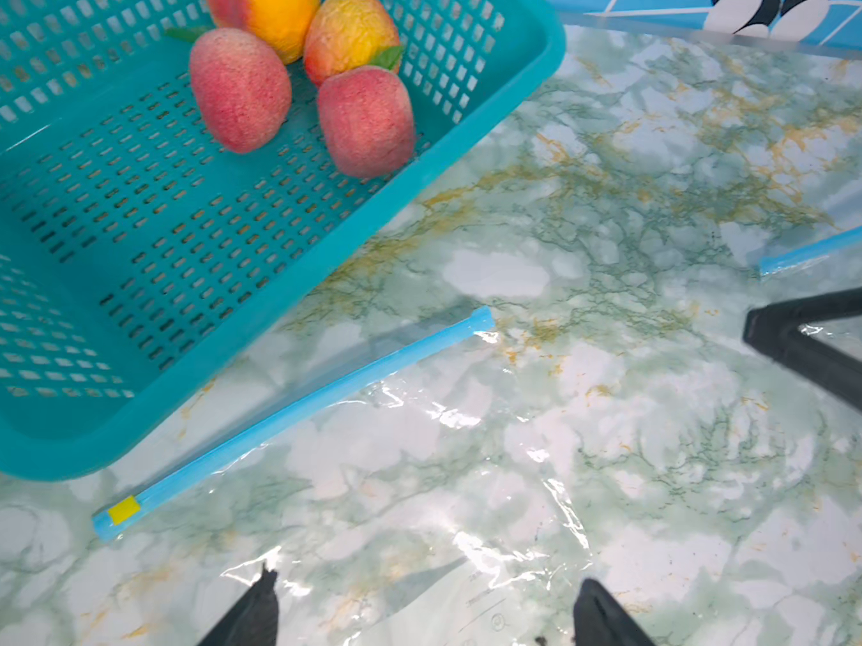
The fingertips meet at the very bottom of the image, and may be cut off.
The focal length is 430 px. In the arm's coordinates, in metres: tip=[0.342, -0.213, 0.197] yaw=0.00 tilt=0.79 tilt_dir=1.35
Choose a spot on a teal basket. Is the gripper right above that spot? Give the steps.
Teal basket: pixel (30, 227)
Spot straight below the gripper: (353, 538)
Error right in the picture: about -0.217 m
Error up in the picture: about 0.180 m
Picture right, in the arm's axes = (cos(yaw), sin(yaw)) = (cos(0.00), sin(0.00)) = (1.000, 0.000)
Picture up, in the arm's axes = (-sin(yaw), cos(yaw)) = (0.000, 1.000)
Move = error right * picture right + error up * picture up = -0.217 * (1.000, 0.000) + 0.180 * (0.000, 1.000) = (-0.217, 0.180) m
New position = tip + move = (0.342, -0.213) + (-0.217, 0.180) = (0.125, -0.033) m
Distance to move = sqrt((-0.217)^2 + 0.180^2) = 0.282 m
Lined up (within 0.02 m)? 0.282 >= 0.02, so no
